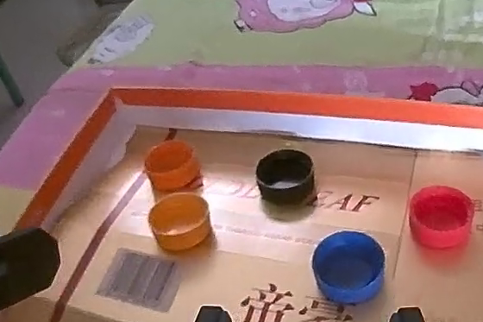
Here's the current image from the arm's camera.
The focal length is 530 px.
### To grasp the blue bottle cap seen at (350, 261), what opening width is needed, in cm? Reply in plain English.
Somewhere near 3.1 cm.

